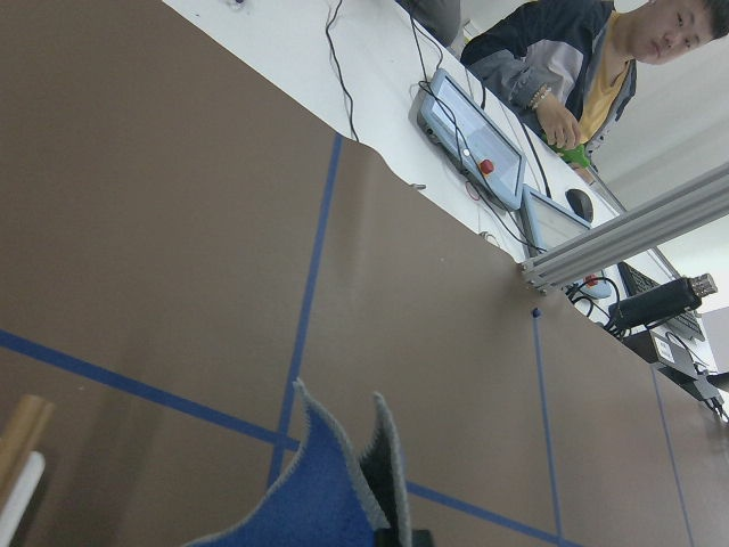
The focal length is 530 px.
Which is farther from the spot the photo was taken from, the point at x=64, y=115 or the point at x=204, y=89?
the point at x=204, y=89
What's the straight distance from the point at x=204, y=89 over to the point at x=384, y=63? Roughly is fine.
60 centimetres
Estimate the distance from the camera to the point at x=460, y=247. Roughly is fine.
76 centimetres
